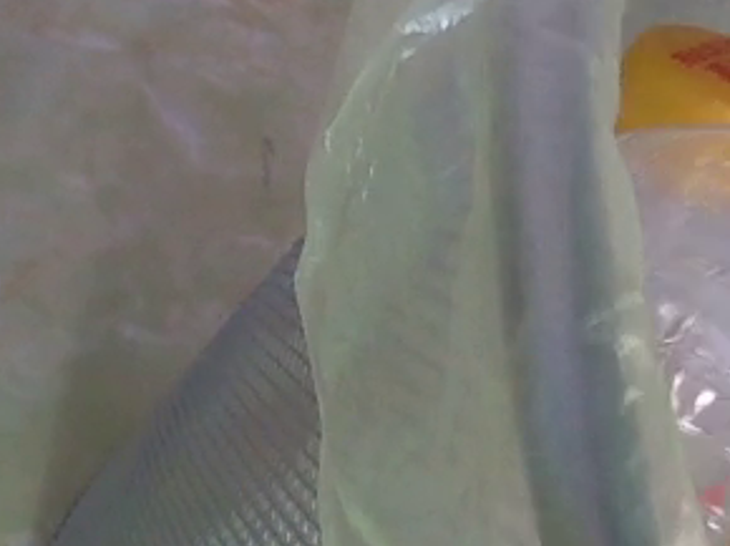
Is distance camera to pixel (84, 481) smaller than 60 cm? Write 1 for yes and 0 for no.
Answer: 1
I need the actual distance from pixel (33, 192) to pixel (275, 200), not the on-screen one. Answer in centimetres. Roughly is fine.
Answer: around 10 cm
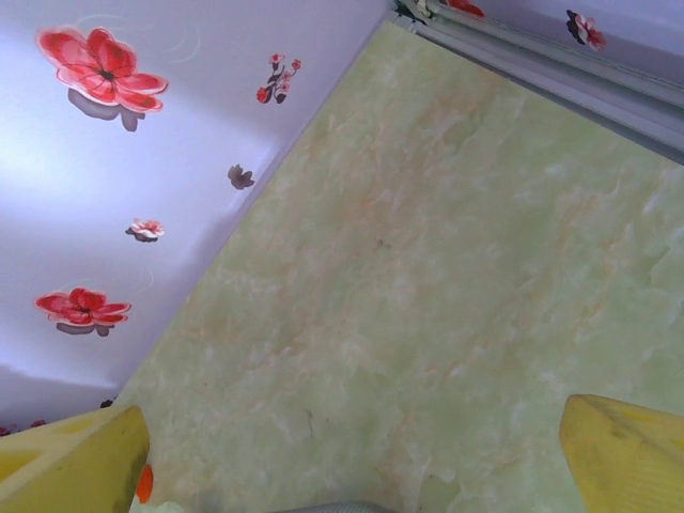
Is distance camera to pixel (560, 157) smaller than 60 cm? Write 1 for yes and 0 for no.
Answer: 1
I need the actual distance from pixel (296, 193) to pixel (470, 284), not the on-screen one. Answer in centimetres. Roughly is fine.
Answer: around 27 cm
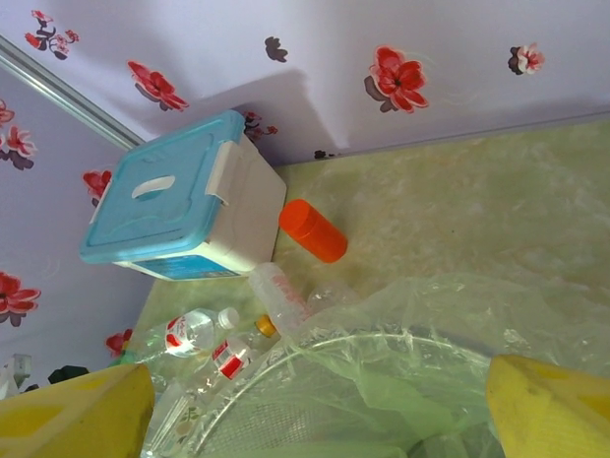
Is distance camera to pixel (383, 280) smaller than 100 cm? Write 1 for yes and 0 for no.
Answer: 1
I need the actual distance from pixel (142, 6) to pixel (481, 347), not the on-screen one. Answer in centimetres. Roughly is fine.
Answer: around 60 cm
